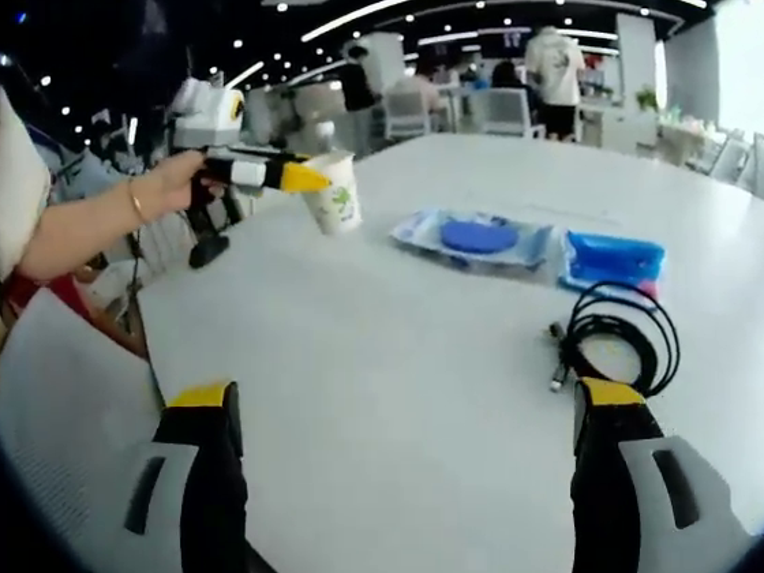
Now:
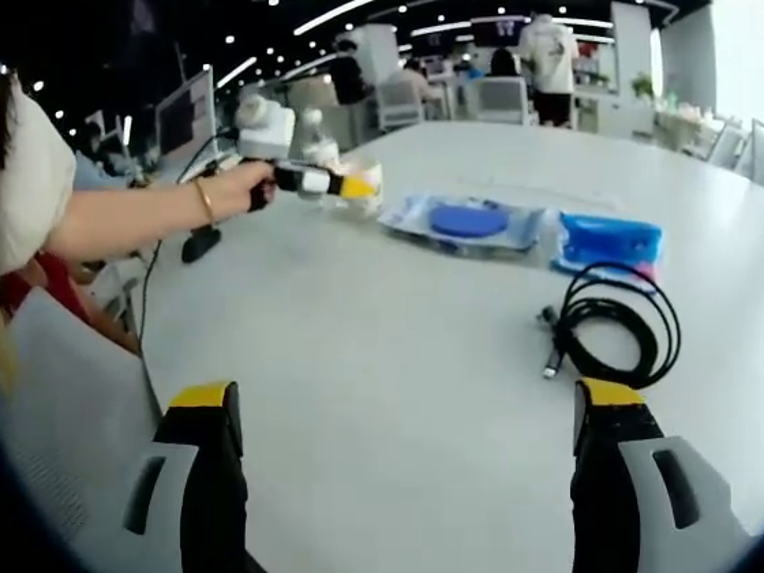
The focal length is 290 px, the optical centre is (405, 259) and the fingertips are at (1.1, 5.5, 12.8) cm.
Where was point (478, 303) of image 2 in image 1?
[487, 318]
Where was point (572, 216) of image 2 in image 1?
[579, 234]
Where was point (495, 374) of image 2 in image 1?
[503, 387]
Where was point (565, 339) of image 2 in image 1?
[570, 354]
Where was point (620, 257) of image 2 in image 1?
[624, 275]
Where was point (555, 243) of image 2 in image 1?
[563, 260]
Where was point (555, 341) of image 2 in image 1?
[562, 356]
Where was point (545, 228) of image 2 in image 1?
[552, 246]
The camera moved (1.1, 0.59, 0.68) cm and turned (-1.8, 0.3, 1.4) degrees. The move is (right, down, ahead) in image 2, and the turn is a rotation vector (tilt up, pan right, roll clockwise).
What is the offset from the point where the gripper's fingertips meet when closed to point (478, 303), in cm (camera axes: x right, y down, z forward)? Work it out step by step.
In image 1: (487, 318)
Lens distortion: small
Without the rotation = (487, 318) rotated by (1.8, -0.3, -1.4) degrees = (486, 307)
Disparity in x = 486 - 478 = 8 px, too small to triangulate
Depth ~ 26.2 cm
Right of the camera ~ 6.8 cm
Down from the camera ~ 4.1 cm
Offset = (right, down, depth) - fingertips = (6.8, 4.1, 26.2) - (1.1, 5.5, 12.8) = (5.7, -1.4, 13.4) cm
Would the fingertips close on that exact spot? no
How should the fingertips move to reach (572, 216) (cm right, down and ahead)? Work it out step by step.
In image 1: (579, 234)
Lens distortion: too large to triangulate
Depth ~ 28.7 cm
Right of the camera ~ 18.9 cm
Down from the camera ~ -4.9 cm
Offset = (right, down, depth) - fingertips = (18.9, -4.9, 28.7) - (1.1, 5.5, 12.8) = (17.8, -10.4, 15.9) cm
Would the fingertips close on that exact spot? no
